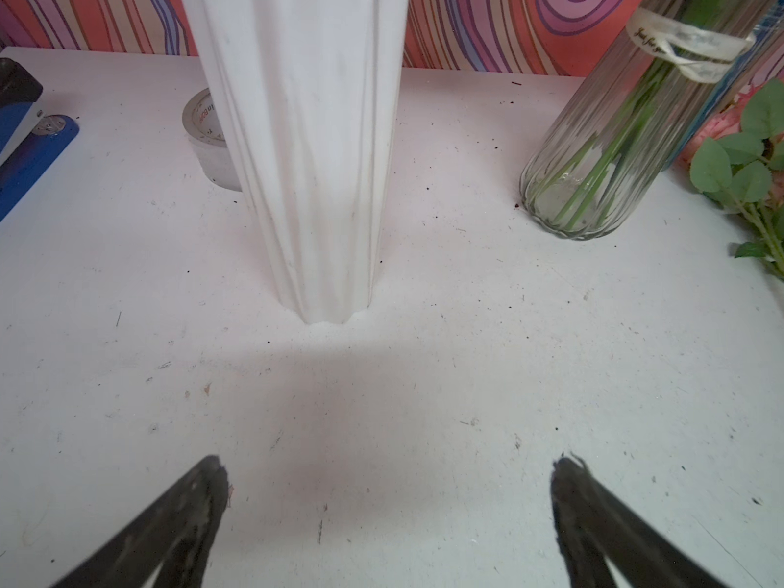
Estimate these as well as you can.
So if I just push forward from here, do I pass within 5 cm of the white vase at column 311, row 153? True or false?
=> False.
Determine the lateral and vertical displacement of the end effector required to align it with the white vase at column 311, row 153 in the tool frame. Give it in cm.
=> The gripper should go 2.7 cm to the left and 7.5 cm up.
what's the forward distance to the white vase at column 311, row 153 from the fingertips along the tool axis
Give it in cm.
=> The white vase at column 311, row 153: 7.3 cm.
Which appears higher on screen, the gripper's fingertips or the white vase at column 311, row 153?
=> The white vase at column 311, row 153 is higher in the picture.
